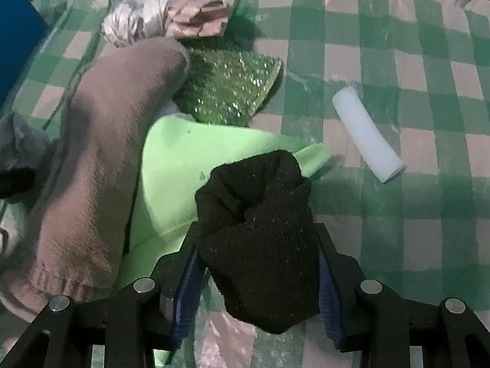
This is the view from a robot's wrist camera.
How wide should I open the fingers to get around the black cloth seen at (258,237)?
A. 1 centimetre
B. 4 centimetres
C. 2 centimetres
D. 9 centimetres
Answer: B.
